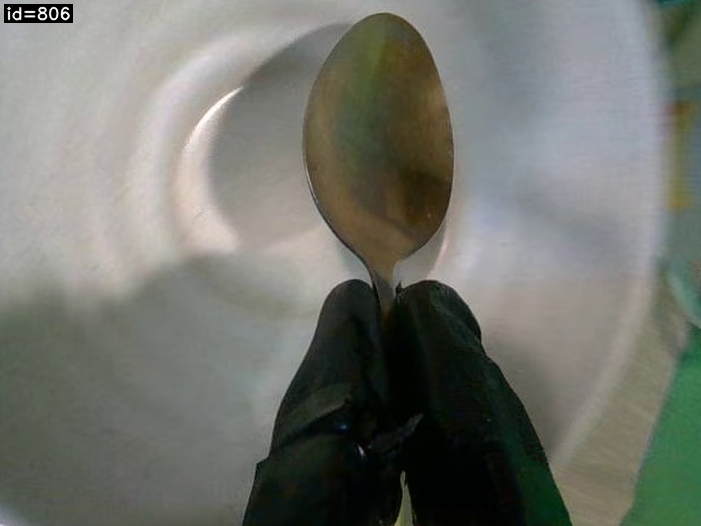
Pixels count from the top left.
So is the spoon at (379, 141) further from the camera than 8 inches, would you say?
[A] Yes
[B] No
[B] No
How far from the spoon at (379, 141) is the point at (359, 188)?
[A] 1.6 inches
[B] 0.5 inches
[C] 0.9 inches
[B] 0.5 inches
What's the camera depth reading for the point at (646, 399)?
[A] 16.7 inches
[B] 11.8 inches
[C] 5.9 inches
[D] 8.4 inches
[D] 8.4 inches
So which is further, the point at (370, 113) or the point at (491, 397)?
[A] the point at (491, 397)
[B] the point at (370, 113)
[B] the point at (370, 113)
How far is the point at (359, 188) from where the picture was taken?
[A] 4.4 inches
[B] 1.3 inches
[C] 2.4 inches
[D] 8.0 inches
[A] 4.4 inches
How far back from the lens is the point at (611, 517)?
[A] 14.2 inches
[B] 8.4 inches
[B] 8.4 inches
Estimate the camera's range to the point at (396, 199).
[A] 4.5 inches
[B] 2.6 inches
[A] 4.5 inches
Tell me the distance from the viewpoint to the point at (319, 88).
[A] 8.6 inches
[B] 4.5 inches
[B] 4.5 inches
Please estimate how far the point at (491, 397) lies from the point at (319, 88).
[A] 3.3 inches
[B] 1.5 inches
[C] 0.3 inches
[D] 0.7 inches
[A] 3.3 inches
